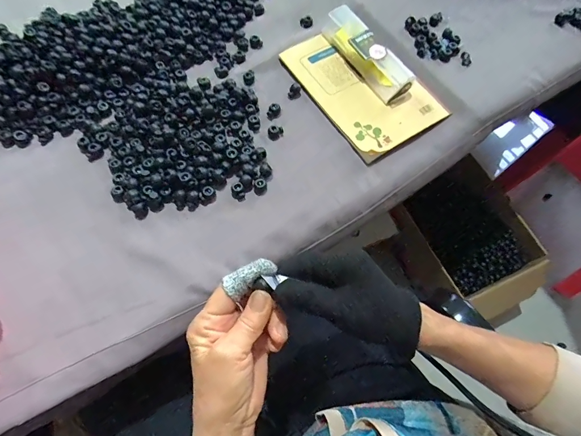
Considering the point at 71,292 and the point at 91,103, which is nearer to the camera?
the point at 71,292

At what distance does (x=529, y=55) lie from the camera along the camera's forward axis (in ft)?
2.02

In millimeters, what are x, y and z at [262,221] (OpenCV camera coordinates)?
(-31, 3, 395)

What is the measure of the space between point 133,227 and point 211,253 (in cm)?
9.3

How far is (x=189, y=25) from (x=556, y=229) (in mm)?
1150

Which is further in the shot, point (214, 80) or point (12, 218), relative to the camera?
point (214, 80)

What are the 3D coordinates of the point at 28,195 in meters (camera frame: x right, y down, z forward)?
(-0.292, -0.026, 0.402)

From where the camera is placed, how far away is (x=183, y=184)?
389 millimetres

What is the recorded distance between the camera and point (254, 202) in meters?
0.40

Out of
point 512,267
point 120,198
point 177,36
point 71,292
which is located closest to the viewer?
point 71,292

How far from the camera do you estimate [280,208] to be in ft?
1.32

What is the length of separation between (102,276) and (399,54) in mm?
483

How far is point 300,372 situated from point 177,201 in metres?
0.26

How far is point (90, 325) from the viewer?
33.8 centimetres

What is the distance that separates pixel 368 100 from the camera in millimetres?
463

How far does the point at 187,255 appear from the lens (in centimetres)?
37.6

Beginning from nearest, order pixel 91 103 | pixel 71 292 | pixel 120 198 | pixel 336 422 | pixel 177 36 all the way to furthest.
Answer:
pixel 336 422 < pixel 71 292 < pixel 120 198 < pixel 91 103 < pixel 177 36

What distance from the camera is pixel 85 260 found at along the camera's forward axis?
0.37 metres

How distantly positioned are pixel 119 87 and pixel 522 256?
867 mm

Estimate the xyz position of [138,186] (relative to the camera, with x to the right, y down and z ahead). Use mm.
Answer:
(-169, -35, 395)

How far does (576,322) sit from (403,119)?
1247mm

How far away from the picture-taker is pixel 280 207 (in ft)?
1.32

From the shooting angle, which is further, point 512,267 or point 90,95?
point 512,267
